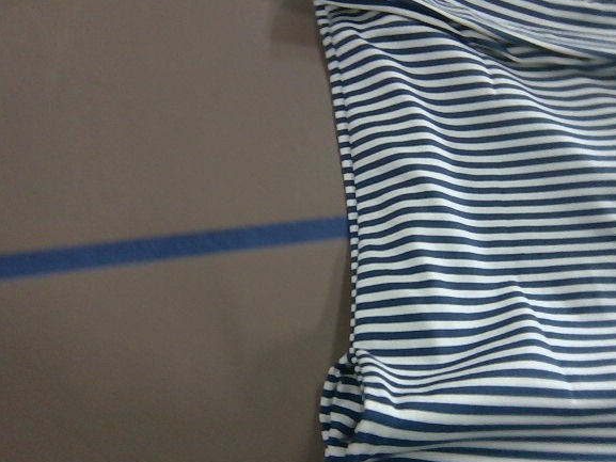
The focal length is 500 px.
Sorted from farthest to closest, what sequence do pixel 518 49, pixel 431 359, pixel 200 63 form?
pixel 518 49 → pixel 200 63 → pixel 431 359

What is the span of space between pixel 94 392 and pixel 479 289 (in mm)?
162

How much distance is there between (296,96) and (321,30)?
4.0 cm

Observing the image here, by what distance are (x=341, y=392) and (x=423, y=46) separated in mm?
170

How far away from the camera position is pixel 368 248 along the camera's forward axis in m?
0.216

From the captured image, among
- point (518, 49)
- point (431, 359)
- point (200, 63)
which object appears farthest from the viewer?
point (518, 49)

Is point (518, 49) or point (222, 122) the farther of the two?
point (518, 49)

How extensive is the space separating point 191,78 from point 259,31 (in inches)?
1.63

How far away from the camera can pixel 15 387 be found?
0.180 m

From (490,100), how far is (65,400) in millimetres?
226

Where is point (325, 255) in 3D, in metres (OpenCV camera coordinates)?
(0.007, 0.010, 0.209)

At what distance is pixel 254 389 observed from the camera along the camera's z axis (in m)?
0.190

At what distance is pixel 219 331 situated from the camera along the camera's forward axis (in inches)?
7.59

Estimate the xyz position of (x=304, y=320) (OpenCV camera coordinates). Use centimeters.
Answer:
(-0.1, 3.6, 20.0)

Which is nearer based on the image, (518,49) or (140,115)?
(140,115)

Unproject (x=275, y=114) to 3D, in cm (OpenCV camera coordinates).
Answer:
(-1.5, -5.3, 22.6)

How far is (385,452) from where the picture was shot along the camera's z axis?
0.186 m

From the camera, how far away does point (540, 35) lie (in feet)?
0.856

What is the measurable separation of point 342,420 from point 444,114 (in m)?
0.151

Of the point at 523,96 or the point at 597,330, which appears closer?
the point at 597,330

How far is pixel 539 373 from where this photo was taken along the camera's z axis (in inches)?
7.70

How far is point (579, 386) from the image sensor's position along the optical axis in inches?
8.09

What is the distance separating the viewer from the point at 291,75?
0.233 metres
